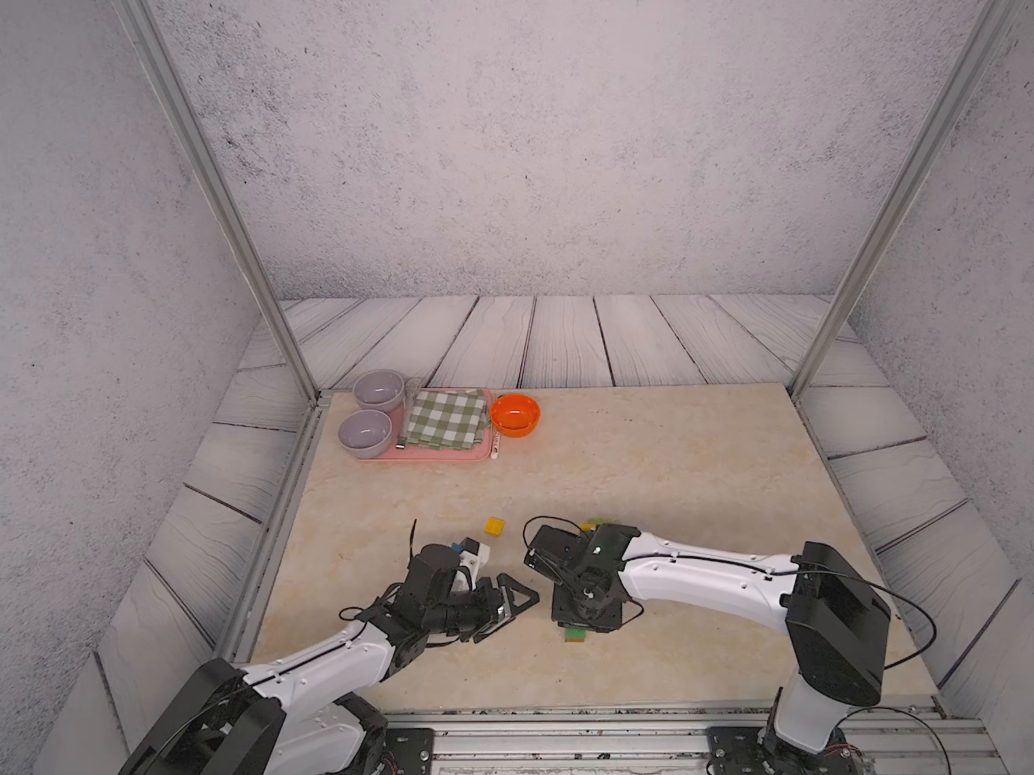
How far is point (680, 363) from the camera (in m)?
1.220
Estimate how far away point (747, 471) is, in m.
1.089
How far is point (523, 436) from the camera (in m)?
1.118
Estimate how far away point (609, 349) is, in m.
1.195
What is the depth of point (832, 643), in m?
0.435
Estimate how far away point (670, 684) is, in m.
0.815
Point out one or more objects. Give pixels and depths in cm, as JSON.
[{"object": "pink tray", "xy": [400, 450], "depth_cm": 111.6}, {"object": "orange bowl", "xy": [513, 416], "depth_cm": 113.2}, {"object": "green checkered cloth", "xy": [456, 419], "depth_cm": 116.6}]
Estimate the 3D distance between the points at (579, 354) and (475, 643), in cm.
67.4
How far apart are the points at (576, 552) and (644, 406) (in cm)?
62.7
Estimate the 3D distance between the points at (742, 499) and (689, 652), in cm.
33.9
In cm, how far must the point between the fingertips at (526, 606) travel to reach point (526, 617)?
7.7
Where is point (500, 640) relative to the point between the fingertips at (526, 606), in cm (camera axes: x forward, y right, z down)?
3.8, -4.3, 7.0
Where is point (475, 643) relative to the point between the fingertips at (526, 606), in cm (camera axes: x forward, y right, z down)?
-1.9, -7.9, 5.1
